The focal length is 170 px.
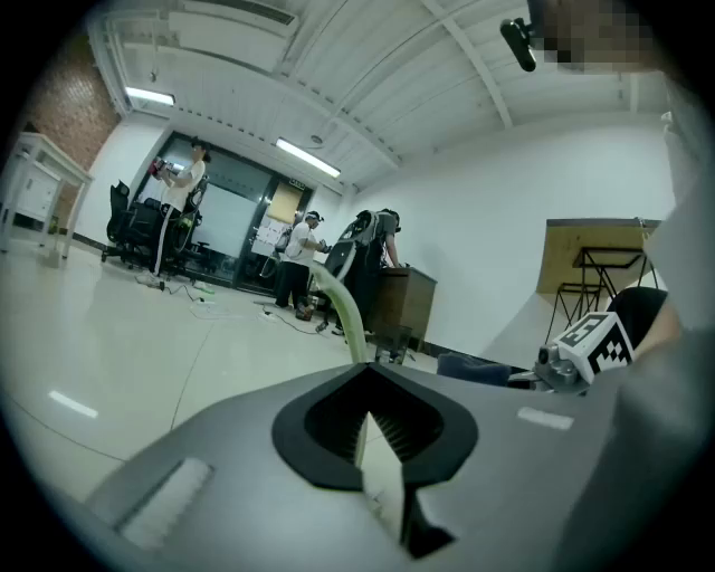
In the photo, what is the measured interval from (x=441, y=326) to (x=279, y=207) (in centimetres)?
351.5

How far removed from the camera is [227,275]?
2613 millimetres

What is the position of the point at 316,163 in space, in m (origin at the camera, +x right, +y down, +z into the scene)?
(-0.729, -1.989, 2.373)

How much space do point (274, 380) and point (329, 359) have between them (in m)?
0.408

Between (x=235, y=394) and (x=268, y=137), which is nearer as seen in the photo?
(x=235, y=394)

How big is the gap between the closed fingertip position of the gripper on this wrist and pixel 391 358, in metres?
1.023

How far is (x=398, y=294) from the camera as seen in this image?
1440mm

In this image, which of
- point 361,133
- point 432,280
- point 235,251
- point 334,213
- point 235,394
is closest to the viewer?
point 235,394

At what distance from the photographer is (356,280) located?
1580 millimetres

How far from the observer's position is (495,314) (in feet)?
3.862

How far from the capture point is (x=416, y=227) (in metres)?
2.022

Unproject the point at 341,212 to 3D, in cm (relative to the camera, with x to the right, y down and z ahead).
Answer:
(-43.5, -157.0, 348.9)

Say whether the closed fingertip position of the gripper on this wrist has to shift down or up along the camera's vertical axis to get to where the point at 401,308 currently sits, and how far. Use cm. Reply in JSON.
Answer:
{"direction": "down", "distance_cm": 14.7}

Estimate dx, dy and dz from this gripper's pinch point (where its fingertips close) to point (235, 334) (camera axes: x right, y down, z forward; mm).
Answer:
(-743, 236, 723)

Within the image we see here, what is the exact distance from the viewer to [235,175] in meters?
2.504

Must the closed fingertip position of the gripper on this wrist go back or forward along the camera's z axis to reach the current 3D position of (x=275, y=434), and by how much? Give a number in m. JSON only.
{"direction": "back", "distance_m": 0.063}

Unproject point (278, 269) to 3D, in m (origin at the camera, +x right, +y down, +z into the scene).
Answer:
(-1.628, -0.301, 3.133)

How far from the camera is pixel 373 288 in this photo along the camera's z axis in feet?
5.274

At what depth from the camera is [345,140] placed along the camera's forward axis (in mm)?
2305

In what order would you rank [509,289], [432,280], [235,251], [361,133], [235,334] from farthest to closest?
[235,251] → [361,133] → [432,280] → [509,289] → [235,334]

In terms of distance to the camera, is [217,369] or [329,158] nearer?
[217,369]

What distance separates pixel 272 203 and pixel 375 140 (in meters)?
2.272

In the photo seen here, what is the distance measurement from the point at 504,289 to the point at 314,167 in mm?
3721

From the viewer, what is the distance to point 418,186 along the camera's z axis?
2.142 m

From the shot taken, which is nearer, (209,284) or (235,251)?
(209,284)

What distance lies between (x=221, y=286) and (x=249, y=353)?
2.611 m

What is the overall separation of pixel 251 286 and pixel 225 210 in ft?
5.018
